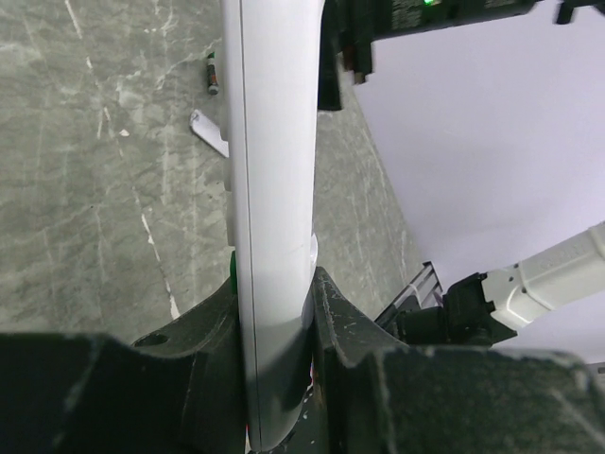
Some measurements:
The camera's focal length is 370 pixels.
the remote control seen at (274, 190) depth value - 0.075 metres
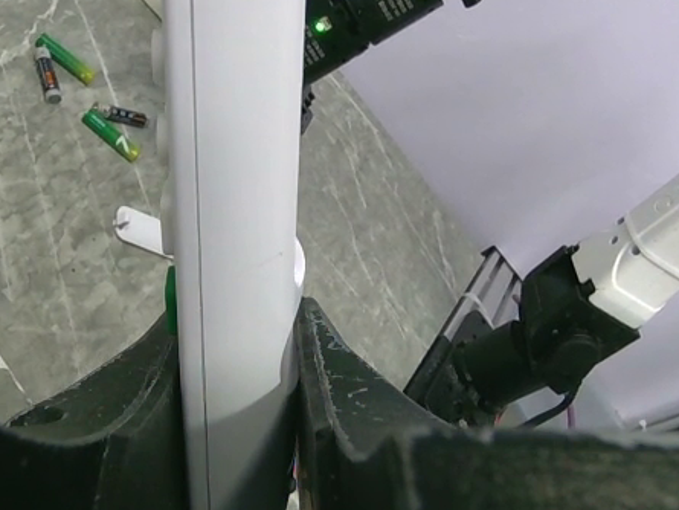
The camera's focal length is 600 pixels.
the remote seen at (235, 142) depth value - 0.074 metres
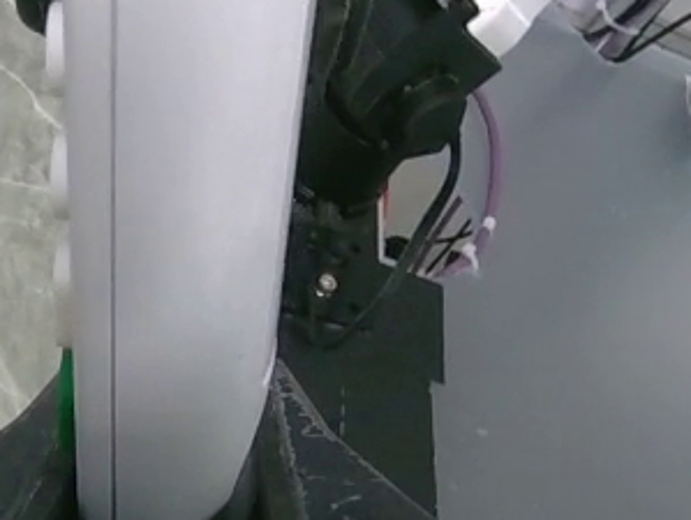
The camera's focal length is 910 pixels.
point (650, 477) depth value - 0.531 metres
